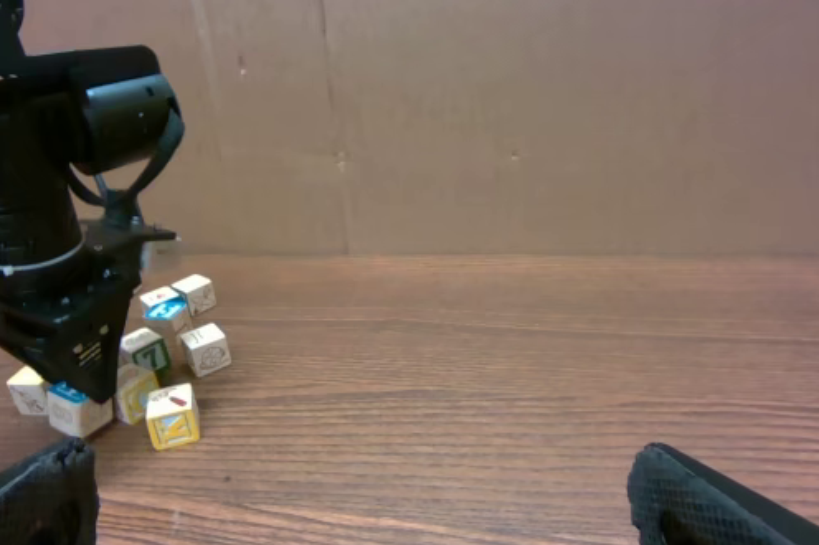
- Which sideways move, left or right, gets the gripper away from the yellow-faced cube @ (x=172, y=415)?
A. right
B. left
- A. right
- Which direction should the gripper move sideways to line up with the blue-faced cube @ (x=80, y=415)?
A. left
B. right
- A. left
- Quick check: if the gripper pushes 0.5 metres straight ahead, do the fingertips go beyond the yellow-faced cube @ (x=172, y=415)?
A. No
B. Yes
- B. Yes
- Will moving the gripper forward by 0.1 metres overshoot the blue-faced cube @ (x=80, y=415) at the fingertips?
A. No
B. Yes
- A. No
